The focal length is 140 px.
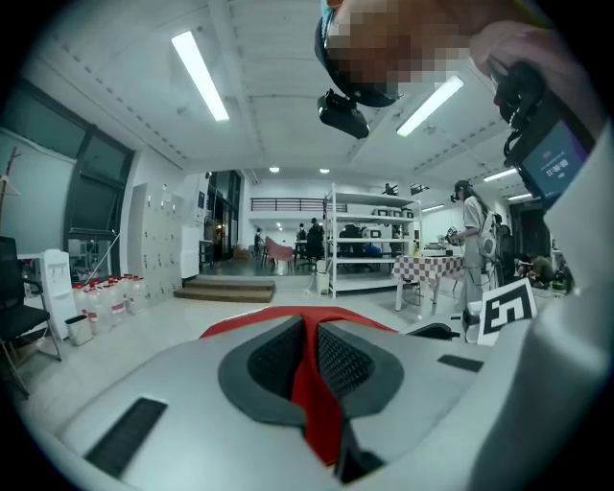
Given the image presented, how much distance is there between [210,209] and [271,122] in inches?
150.50

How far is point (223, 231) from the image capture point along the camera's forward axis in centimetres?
498.7

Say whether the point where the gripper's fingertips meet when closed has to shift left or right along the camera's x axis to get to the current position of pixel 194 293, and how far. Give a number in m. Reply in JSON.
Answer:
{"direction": "left", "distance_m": 2.041}

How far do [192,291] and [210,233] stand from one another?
2267 mm

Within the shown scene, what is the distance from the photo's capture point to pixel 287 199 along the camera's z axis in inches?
213.23

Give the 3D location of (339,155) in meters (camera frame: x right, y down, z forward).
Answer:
(0.751, -2.025, 3.018)

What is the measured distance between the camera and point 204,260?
379.5 cm

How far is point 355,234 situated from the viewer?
10.498 feet

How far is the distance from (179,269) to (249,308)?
5.672 feet

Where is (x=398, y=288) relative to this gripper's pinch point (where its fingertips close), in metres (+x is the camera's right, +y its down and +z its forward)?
(1.258, 0.573, 1.642)

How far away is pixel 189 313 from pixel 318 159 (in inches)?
148.96

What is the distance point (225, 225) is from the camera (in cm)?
508.0

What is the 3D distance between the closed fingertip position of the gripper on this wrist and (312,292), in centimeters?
278.9

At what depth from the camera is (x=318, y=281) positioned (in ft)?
8.925

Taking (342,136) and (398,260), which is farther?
(342,136)

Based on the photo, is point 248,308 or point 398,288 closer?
point 398,288

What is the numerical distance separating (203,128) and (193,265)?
2754 mm

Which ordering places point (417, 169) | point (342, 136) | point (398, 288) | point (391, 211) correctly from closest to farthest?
point (398, 288) < point (342, 136) < point (391, 211) < point (417, 169)

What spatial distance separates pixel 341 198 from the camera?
2724 millimetres

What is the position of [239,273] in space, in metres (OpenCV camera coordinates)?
(-1.592, 0.732, 3.199)

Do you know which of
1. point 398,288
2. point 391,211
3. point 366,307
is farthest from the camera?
point 391,211

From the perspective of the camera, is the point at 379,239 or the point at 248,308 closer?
the point at 248,308

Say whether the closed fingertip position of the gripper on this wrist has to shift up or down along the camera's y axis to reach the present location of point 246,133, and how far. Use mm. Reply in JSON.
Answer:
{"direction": "up", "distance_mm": 2058}

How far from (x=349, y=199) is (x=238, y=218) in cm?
446.4

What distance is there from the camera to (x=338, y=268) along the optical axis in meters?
3.766

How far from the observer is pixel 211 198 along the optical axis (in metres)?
4.472

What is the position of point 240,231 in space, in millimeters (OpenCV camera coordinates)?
(-2488, -425, 5130)
